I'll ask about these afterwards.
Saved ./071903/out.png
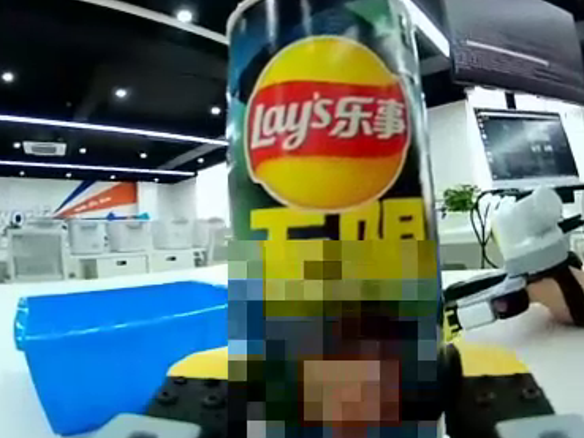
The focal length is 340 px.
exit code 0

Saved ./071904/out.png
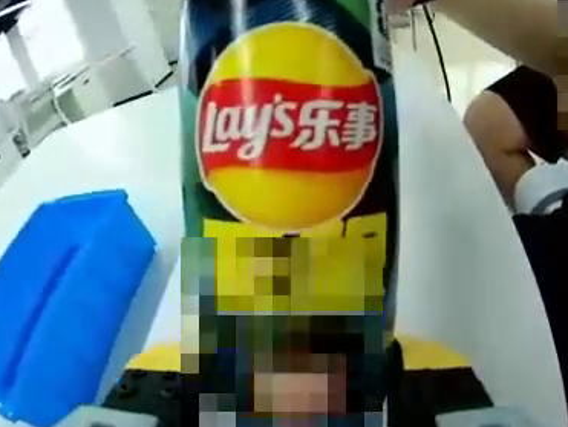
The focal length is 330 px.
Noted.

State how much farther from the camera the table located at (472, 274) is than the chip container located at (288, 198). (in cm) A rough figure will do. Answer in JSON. {"value_cm": 12}
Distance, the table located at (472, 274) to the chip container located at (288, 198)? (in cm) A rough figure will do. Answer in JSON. {"value_cm": 19}
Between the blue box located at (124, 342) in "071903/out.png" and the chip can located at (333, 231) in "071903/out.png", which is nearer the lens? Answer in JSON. {"value": "chip can"}
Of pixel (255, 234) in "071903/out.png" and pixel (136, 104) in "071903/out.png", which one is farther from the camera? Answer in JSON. {"value": "pixel (136, 104) in \"071903/out.png\""}
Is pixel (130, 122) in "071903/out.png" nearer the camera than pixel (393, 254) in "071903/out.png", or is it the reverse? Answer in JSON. {"value": "pixel (393, 254) in \"071903/out.png\""}
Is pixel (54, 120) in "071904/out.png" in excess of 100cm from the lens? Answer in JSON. {"value": true}
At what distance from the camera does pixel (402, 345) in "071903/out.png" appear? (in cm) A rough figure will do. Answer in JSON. {"value_cm": 8}
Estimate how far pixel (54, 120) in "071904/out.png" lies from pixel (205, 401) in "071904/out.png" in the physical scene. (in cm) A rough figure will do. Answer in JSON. {"value_cm": 297}
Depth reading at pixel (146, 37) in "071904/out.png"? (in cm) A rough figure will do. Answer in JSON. {"value_cm": 360}
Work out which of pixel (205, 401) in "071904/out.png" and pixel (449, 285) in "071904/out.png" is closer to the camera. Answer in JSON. {"value": "pixel (205, 401) in \"071904/out.png\""}
